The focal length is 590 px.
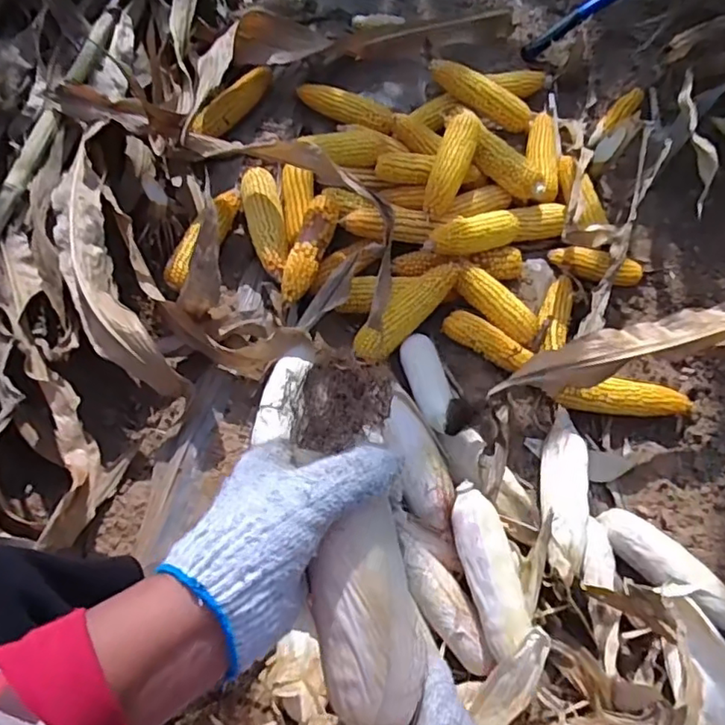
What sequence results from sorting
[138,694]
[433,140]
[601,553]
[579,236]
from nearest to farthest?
[138,694] → [601,553] → [579,236] → [433,140]

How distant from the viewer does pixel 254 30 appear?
1.01 m

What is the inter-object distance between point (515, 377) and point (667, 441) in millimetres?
259

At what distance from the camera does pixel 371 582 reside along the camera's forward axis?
299 mm

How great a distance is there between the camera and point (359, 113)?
3.232 feet

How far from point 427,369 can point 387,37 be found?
2.201 feet

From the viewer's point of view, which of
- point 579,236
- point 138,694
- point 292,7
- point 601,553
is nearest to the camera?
point 138,694

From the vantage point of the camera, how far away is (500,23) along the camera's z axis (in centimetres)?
112.0

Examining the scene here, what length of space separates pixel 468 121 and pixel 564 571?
64.7 centimetres

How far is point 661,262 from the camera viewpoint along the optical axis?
3.118 feet

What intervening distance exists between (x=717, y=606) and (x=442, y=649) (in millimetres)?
323

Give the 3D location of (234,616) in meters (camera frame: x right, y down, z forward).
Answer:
(-0.056, 0.111, 0.257)

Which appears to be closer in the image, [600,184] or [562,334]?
[562,334]

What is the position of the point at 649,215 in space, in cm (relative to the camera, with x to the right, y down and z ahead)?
(49.0, -25.2, 100.4)

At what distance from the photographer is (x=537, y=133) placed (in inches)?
39.07

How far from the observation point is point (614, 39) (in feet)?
3.73

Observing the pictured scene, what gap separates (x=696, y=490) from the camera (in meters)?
0.79

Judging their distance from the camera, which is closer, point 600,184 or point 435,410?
point 435,410

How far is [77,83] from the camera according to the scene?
0.85 meters

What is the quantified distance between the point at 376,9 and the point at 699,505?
1.08 meters

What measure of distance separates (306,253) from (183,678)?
0.65 m

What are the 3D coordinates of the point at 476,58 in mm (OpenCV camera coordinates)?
(220, -583, 1126)

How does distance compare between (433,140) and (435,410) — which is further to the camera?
(433,140)
